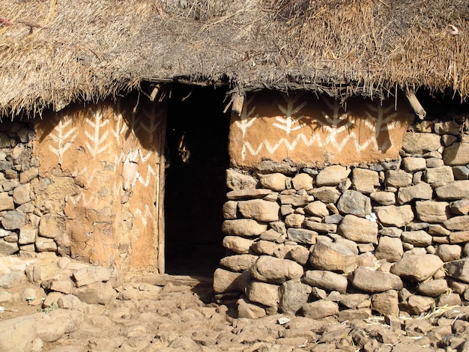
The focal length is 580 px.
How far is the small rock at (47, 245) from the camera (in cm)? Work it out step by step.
Edges: (35, 244), (56, 244)
Actual size: about 20.8 cm
Size in pixels = 56 - 35 = 21 px
Depth = focal length * actual size / size in pixels = 580 * 20.8 / 21 = 574.5 cm
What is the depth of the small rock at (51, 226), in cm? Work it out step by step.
Edges: (38, 226), (65, 226)
Actual size: about 26.0 cm
Size in pixels = 65 - 38 = 27 px
Depth = focal length * actual size / size in pixels = 580 * 26.0 / 27 = 558.5 cm
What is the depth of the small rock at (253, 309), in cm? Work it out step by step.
Edges: (237, 309), (265, 311)
Actual size: about 24.3 cm
Size in pixels = sqrt((265 - 237)^2 + (311 - 309)^2) = 28 px
Depth = focal length * actual size / size in pixels = 580 * 24.3 / 28 = 503.4 cm
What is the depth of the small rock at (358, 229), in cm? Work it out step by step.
Edges: (338, 226), (377, 237)
Actual size: about 35.3 cm
Size in pixels = sqrt((377 - 338)^2 + (237 - 226)^2) = 41 px
Depth = focal length * actual size / size in pixels = 580 * 35.3 / 41 = 499.4 cm
